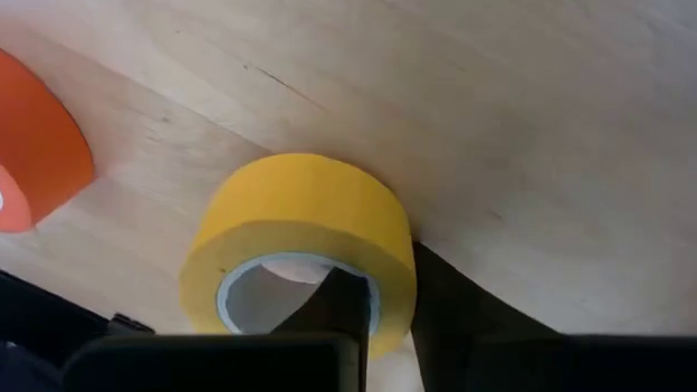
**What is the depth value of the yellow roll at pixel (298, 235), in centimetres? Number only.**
7.6

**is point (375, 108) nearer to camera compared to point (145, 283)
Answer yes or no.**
Yes.

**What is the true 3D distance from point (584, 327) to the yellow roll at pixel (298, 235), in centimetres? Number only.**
7.8

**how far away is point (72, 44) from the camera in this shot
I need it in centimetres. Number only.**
7.6

